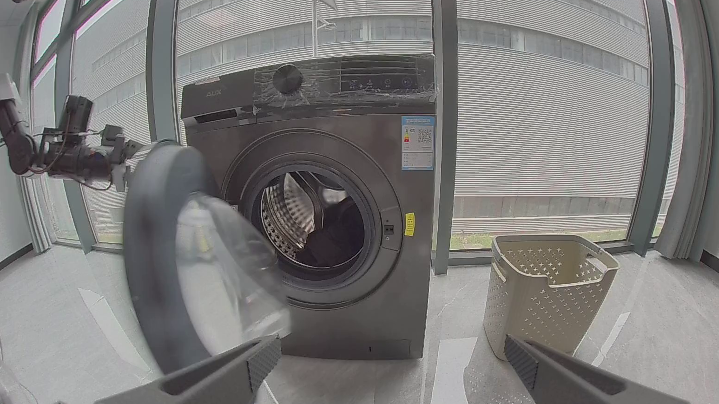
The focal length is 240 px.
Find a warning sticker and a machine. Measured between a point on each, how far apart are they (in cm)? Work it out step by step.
Warning sticker: at (418, 131), depth ≈ 47.1 cm
Machine: at (322, 148), depth ≈ 48.4 cm
Offset across the image ≈ 20.0 cm
Depth offset = 48.4 - 47.1 = 1.3 cm
Straight-line distance = sqrt(offset across the image^2 + depth offset^2) = sqrt(20.0^2 + 1.3^2) = 20.0 cm
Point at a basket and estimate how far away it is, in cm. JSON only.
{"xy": [548, 287], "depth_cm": 55.1}
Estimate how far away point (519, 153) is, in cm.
105.9
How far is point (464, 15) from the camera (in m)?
0.833
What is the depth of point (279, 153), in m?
0.488
